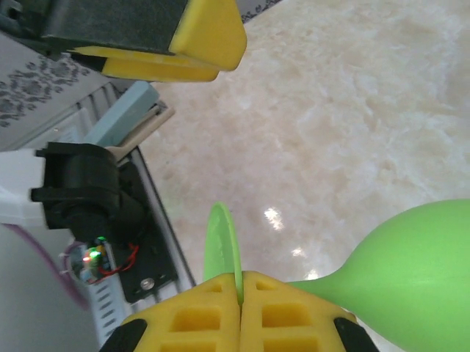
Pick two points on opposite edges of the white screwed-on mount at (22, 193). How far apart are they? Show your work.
True size ≈ 7.2 cm
Edge pixels: (22, 149), (22, 226)
Apparent size = 226 − 149 = 77 px
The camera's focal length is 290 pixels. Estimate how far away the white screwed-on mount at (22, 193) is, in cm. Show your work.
Depth = focal length × true size ÷ apparent size = 290 × 7.2 ÷ 77 = 27.1 cm
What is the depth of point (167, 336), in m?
0.058
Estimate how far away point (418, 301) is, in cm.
10.8
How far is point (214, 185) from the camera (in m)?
0.389
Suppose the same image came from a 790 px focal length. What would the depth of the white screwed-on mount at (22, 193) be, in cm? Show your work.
Depth = focal length × true size ÷ apparent size = 790 × 7.2 ÷ 77 = 73.9 cm
